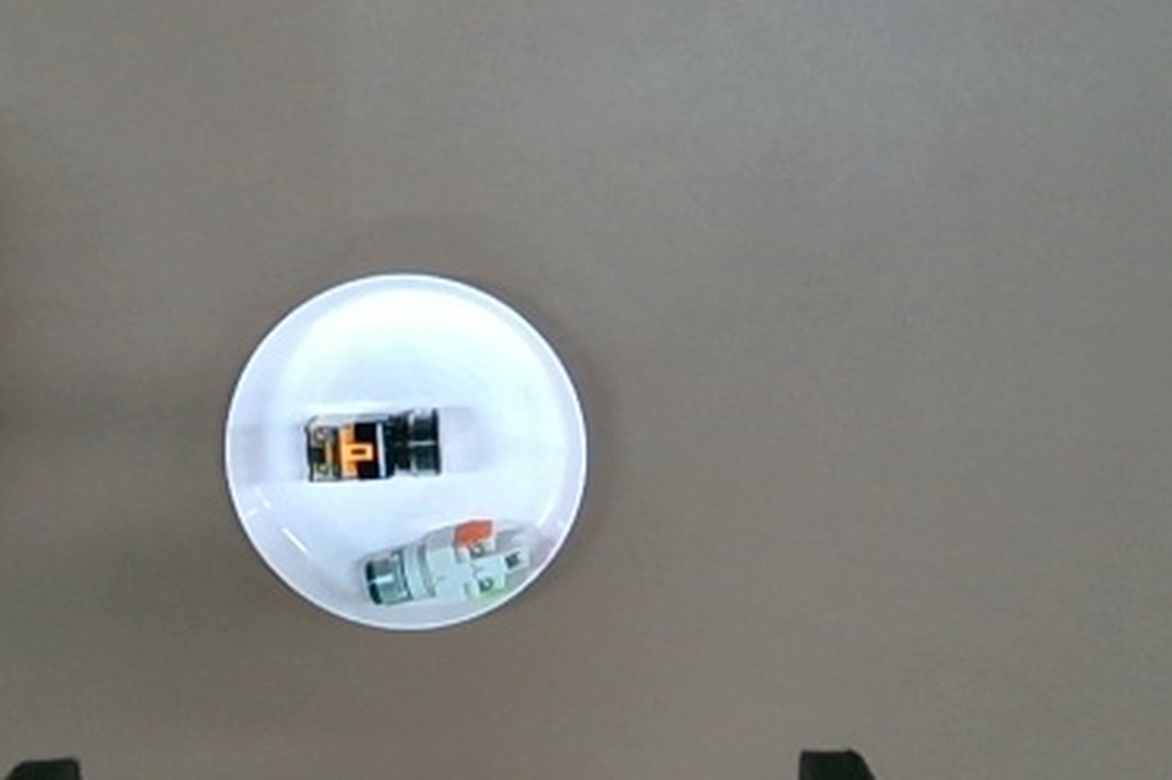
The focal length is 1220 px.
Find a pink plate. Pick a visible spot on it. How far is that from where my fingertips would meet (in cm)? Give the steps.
Where the fingertips would meet: pixel (440, 778), depth ≈ 16.4 cm
Pink plate: pixel (296, 537), depth ≈ 63.5 cm
Ahead = object depth - fingertip depth = 63.5 - 16.4 = 47.1 cm
Right of the fingertips ≈ -10.7 cm
Down from the fingertips ≈ 4.5 cm
Total distance = √(ahead² + right² + down²) = √(47.1² + (-10.7)² + 4.5²) = 48.5 cm
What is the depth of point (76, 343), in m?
0.634
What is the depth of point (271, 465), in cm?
63.0
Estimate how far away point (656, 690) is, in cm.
64.5
